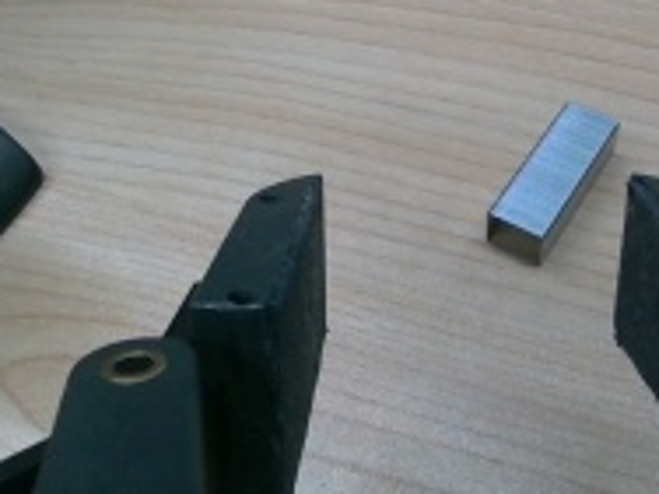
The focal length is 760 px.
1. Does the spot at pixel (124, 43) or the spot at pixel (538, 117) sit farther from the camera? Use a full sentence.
Of the spot at pixel (124, 43) and the spot at pixel (538, 117), the one sitting further away is the spot at pixel (124, 43).
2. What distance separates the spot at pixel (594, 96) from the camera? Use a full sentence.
In this image, the depth of the spot at pixel (594, 96) is roughly 174 millimetres.
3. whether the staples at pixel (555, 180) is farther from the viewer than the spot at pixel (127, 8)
No.
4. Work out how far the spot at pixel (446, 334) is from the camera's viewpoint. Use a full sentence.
Relative to the camera, the spot at pixel (446, 334) sits at a depth of 146 millimetres.
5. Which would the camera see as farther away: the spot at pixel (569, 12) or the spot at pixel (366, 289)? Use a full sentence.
Comparing how far the spot at pixel (569, 12) and the spot at pixel (366, 289) are from the camera, the farther is the spot at pixel (569, 12).
